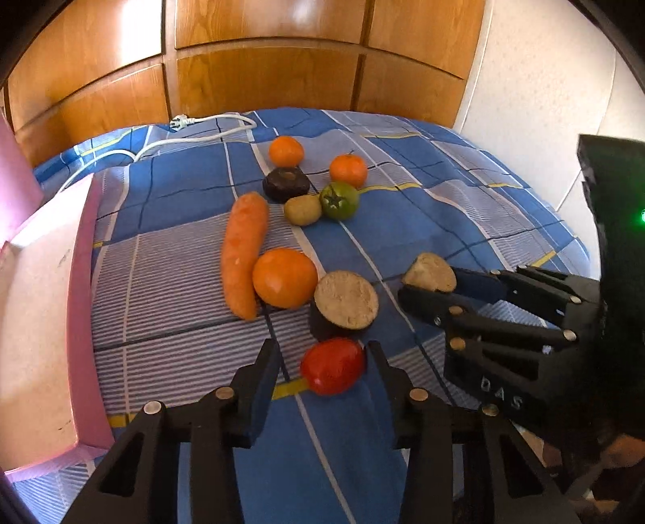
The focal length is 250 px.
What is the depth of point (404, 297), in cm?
14.3
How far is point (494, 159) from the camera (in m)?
0.428
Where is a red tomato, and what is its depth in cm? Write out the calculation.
Location: (332, 364)
Edges: (303, 376), (364, 356)
Size in pixels = √((364 - 303)² + (376 - 356)²) = 64 px
True size ≈ 2.8 cm
Depth = focal length · true size / size in pixels = 250 · 2.8 / 64 = 10.9 cm
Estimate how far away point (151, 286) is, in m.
0.137
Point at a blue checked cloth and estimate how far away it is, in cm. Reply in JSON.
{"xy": [169, 341], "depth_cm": 11.6}
